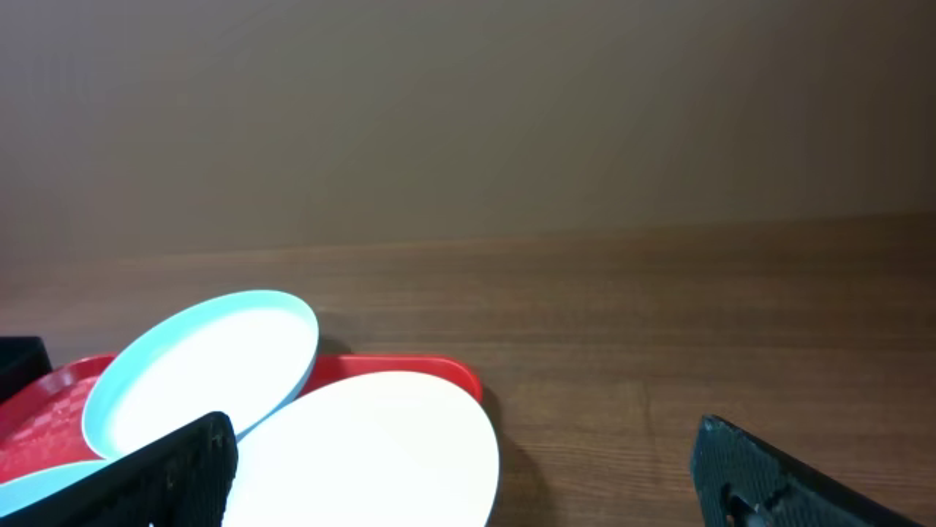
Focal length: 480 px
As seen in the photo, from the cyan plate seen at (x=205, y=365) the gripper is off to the right.
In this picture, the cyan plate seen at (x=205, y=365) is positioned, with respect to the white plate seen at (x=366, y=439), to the left.
